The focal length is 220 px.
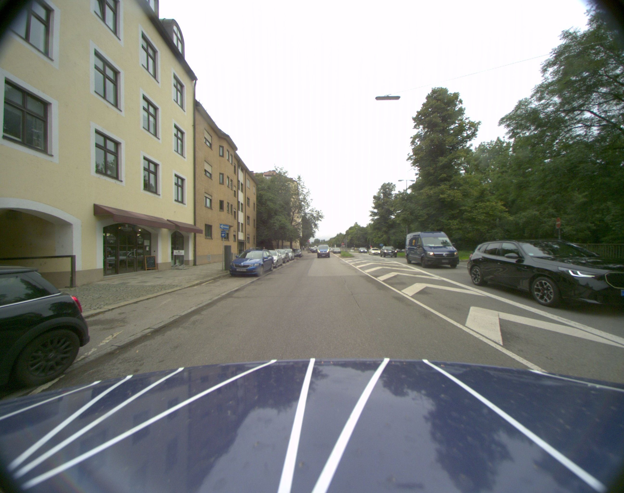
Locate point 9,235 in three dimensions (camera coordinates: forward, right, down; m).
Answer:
(8.22, -11.38, -0.50)

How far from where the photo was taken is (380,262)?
2212 centimetres

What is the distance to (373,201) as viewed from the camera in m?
51.9

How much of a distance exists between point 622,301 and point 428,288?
4413 millimetres

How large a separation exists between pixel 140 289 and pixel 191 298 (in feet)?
10.0

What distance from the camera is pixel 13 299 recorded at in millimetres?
2607

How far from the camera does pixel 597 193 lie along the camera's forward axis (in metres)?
9.78

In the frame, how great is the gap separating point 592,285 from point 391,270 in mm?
10018

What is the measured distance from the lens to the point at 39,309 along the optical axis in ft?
8.86

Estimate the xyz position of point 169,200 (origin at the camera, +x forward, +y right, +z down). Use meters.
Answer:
(14.06, -9.25, -3.13)

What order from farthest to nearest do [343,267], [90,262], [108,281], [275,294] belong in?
[343,267] → [108,281] → [90,262] → [275,294]

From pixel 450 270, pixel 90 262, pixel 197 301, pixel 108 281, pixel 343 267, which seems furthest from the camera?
pixel 343 267

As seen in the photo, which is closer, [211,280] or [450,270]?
[211,280]

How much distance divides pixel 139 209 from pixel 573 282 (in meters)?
16.7

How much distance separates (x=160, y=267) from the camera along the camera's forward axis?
43.3 feet

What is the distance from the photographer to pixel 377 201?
50719 millimetres

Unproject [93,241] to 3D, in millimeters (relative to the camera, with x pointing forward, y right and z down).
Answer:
(9116, -9163, -308)

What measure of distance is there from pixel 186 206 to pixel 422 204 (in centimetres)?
2726

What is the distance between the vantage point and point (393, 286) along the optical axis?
29.5ft

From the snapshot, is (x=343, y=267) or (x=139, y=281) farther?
(x=343, y=267)

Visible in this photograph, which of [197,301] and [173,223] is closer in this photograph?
[197,301]

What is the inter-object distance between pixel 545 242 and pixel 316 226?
45.1m

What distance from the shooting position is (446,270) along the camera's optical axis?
45.5 feet
